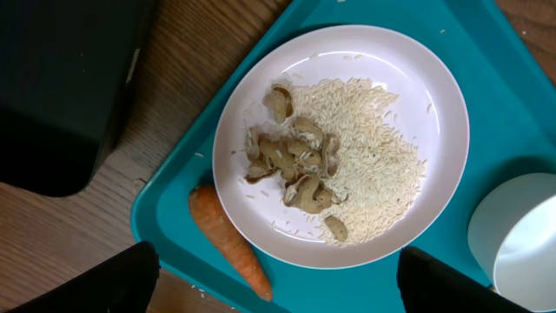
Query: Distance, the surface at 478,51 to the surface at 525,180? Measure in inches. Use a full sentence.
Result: The vector from the surface at 478,51 to the surface at 525,180 has a length of 4.4 inches.
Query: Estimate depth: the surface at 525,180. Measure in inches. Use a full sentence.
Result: In this image, the depth of the surface at 525,180 is roughly 8.9 inches.
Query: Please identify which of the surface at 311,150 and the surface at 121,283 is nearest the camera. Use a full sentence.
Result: Comparing the surface at 311,150 with the surface at 121,283, the nearer to the camera is the surface at 121,283.
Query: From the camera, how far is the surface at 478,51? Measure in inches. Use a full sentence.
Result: In this image, the depth of the surface at 478,51 is roughly 8.0 inches.
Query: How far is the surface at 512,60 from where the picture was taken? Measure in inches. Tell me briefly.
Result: The surface at 512,60 is at a depth of 7.8 inches.
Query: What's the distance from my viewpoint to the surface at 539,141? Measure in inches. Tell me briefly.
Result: The camera depth at the surface at 539,141 is 9.2 inches.
